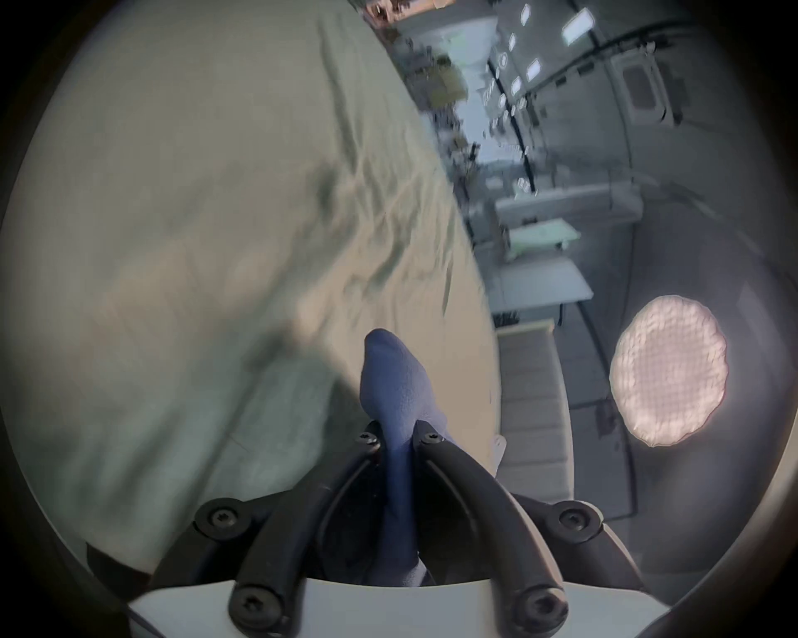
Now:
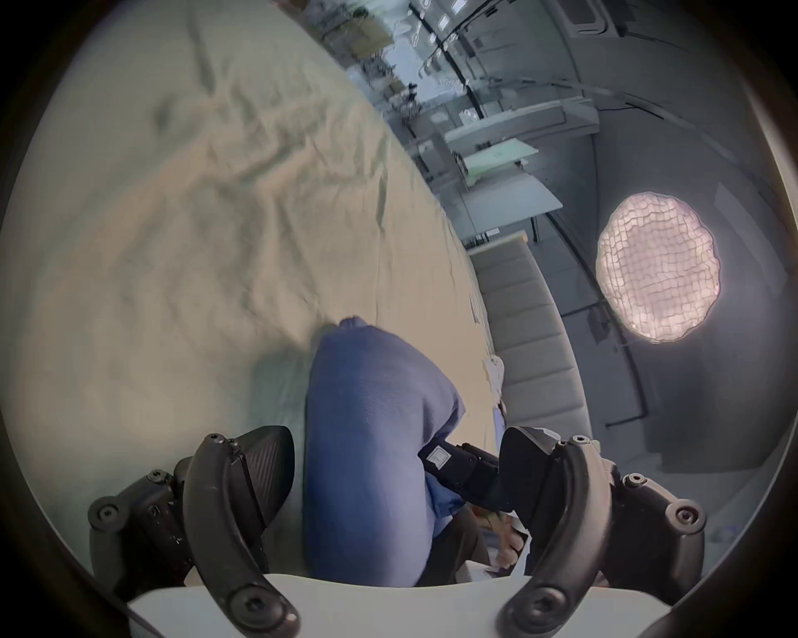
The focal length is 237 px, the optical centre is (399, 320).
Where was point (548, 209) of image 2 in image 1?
[578, 298]
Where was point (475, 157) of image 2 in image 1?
[520, 232]
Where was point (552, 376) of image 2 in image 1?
[547, 464]
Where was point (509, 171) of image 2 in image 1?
[549, 252]
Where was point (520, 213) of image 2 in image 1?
[552, 297]
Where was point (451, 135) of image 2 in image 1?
[502, 204]
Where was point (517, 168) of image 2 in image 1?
[557, 250]
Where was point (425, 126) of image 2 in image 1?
[480, 189]
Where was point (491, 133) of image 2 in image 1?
[540, 209]
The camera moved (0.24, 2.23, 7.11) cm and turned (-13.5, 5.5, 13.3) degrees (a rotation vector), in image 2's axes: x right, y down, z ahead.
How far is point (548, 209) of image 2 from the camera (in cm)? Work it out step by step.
Match in image 1: (578, 298)
Lens distortion: too large to triangulate
Estimated depth ≈ 236.6 cm
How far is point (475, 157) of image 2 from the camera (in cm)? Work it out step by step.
Match in image 1: (520, 232)
Lens distortion: too large to triangulate
Estimated depth ≈ 359.5 cm
